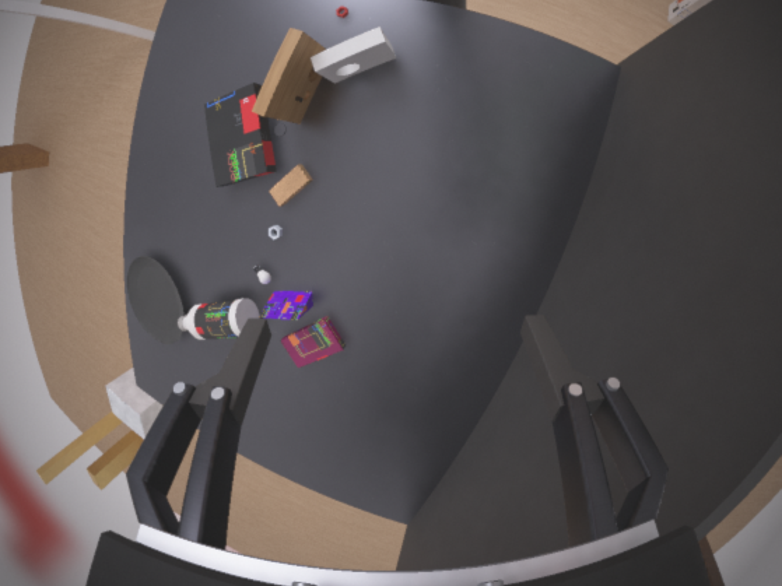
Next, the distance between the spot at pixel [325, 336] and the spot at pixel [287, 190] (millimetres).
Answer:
235 mm
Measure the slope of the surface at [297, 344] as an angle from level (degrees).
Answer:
0 deg
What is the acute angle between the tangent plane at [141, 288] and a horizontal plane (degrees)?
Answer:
2 deg
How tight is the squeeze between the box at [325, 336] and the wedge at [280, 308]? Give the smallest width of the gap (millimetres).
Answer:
25 mm
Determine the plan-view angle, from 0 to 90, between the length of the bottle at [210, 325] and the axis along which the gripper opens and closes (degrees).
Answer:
11 deg
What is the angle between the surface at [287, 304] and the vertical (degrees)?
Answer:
22 deg
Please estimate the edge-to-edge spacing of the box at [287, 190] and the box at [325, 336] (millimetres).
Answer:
188 mm
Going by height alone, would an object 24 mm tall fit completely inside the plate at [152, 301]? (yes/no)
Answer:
no
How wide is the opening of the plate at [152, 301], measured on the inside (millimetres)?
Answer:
201 mm
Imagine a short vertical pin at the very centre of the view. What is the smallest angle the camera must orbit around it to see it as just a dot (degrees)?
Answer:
24 deg
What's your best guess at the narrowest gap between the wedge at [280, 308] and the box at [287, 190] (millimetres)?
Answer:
140 mm
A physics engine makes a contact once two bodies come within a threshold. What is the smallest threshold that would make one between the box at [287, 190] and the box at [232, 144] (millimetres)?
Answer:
20 mm
